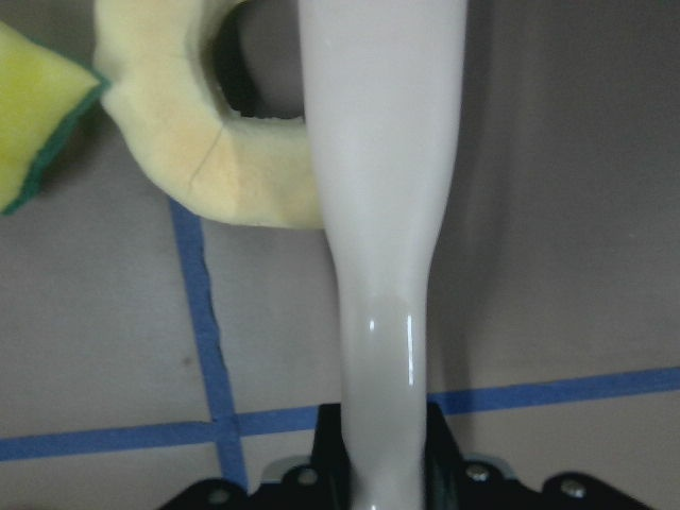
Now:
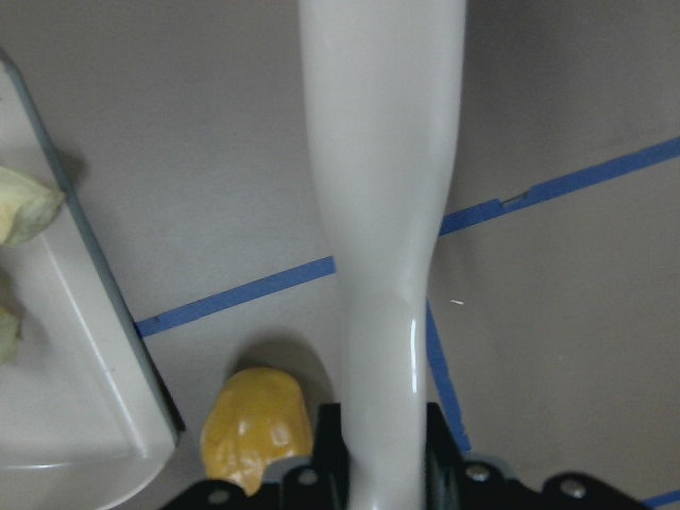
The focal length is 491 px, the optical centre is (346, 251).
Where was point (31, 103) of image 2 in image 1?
out of view
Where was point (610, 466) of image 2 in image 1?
out of view
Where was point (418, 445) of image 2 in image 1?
moved
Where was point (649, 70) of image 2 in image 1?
[567, 292]
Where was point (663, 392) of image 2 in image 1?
out of view
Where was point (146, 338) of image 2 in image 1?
out of view
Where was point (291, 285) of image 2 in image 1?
[67, 454]
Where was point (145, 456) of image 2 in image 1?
out of view
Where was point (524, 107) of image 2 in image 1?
hidden
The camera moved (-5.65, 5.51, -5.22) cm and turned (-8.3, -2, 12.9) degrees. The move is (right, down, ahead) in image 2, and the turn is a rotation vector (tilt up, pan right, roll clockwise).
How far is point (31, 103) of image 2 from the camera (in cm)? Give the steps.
Same point in image 1: out of view, so can't triangulate
Estimated depth ≈ 22.2 cm
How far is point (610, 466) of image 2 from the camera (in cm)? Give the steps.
Same point in image 1: out of view, so can't triangulate
Estimated depth ≈ 31.4 cm
